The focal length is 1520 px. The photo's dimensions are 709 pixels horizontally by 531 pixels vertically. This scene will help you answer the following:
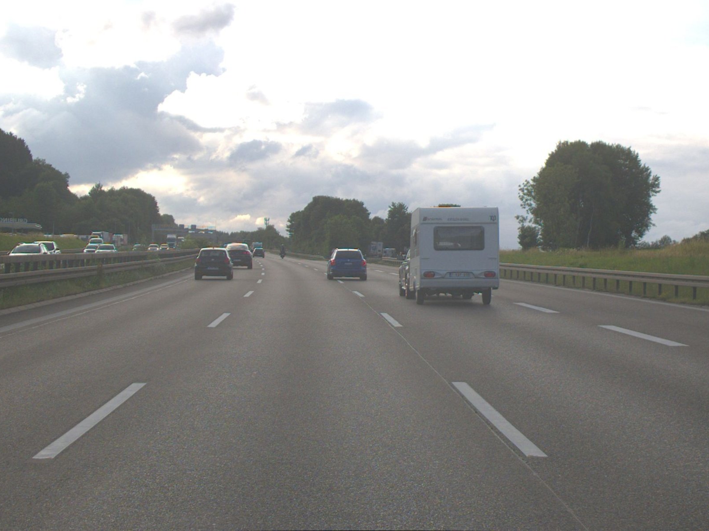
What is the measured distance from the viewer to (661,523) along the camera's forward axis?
8.33 m

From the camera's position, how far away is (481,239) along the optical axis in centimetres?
3717

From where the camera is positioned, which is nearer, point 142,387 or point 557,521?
point 557,521

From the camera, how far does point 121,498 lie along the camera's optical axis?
29.8ft

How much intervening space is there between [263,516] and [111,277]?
140 ft

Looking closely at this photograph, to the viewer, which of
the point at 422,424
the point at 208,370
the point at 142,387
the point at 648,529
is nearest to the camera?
the point at 648,529

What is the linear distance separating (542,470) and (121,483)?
9.26ft

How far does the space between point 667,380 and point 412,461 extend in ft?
23.8

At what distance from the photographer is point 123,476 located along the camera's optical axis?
9.84m

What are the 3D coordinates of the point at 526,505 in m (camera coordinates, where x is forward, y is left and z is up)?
(8.82, -1.00, -1.39)

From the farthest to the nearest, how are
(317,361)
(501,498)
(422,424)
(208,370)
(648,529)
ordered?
(317,361) → (208,370) → (422,424) → (501,498) → (648,529)

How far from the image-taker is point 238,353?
20.9 metres

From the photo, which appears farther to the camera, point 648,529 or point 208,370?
point 208,370

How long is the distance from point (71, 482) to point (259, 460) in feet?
4.73

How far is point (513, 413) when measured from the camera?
13.8 m

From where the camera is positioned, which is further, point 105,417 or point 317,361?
point 317,361

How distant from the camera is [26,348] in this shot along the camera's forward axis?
22001 millimetres

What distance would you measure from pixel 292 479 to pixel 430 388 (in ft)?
21.2

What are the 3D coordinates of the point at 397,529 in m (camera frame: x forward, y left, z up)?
(8.11, -0.23, -1.40)

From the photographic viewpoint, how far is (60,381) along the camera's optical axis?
1680cm

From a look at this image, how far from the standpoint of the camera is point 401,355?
66.9 ft

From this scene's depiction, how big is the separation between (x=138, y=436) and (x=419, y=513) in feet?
13.2

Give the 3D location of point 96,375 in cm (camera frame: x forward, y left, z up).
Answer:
(1750, 297, -126)
